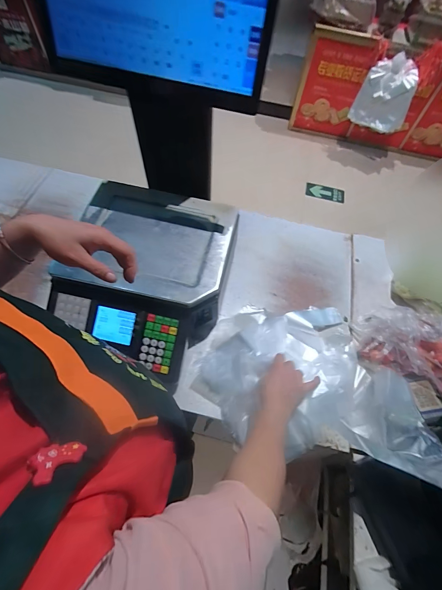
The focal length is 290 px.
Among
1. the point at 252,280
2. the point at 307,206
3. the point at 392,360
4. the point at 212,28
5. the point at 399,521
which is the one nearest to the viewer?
the point at 212,28

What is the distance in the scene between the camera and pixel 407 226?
1750 mm

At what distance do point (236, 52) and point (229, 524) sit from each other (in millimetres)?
601

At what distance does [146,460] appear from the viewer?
25.8 centimetres

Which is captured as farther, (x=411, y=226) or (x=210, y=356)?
(x=411, y=226)

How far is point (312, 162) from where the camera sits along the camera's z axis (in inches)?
82.59

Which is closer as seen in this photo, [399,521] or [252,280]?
[399,521]

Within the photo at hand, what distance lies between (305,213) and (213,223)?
60.27 inches

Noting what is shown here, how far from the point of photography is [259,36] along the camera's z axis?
16.36 inches

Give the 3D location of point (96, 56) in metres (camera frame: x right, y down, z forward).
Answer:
(-0.207, -0.397, 0.490)

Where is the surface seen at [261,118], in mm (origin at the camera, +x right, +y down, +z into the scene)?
(308, -1345, 2211)

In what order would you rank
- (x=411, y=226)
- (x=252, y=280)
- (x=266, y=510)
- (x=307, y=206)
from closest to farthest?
(x=266, y=510), (x=252, y=280), (x=411, y=226), (x=307, y=206)

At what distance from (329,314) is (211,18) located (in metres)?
0.624

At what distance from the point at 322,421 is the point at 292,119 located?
2360 millimetres

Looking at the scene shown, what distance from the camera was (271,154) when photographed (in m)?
2.047

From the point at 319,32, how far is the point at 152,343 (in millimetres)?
2041

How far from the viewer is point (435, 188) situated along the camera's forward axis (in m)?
1.626

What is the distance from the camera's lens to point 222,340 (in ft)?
2.145

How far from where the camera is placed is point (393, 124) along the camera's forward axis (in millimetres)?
1878

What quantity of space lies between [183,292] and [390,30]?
203.8 centimetres

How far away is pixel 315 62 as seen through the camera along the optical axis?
180.3 centimetres

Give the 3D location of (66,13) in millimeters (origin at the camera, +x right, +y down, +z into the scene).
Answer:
(-242, -441, 464)

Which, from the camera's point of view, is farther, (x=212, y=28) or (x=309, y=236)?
(x=309, y=236)
